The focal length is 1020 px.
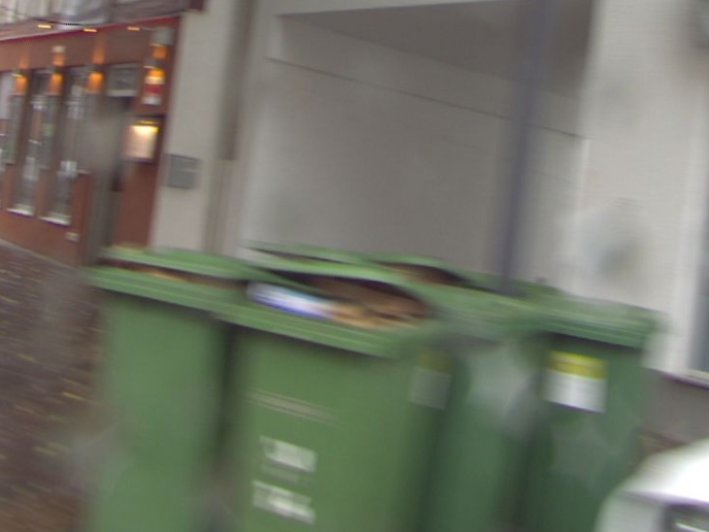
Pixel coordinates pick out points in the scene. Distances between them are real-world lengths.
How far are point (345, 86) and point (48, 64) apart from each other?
4894 millimetres

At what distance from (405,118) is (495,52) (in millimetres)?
1515

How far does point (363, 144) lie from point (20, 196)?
5668mm

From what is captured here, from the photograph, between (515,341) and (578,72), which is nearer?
(515,341)

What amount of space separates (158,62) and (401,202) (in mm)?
3230

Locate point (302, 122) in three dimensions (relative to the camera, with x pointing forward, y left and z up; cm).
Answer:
(1101, 56, 151)

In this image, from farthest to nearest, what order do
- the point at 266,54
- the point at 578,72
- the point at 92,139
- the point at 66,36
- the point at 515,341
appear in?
the point at 66,36 > the point at 92,139 > the point at 578,72 > the point at 266,54 > the point at 515,341

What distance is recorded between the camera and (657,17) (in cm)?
745

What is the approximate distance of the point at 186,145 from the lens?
1102cm

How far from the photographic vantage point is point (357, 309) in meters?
3.40

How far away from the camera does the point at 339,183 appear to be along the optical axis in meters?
11.4

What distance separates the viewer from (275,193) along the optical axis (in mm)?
10874

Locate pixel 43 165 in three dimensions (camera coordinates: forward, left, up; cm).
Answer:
(1355, 419, 130)

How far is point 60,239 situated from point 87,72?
210cm

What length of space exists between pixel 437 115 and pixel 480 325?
881cm

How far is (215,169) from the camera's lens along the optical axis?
445 inches

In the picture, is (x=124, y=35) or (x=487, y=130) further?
(x=487, y=130)

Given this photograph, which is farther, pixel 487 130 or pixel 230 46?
pixel 487 130

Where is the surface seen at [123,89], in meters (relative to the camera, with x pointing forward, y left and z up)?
(11.95, 2.75, 2.03)

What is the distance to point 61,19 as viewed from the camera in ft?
44.6

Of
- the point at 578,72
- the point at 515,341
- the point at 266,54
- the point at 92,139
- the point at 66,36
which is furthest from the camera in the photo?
the point at 66,36

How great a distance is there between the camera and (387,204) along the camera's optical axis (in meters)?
11.9

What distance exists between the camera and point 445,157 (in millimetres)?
12429
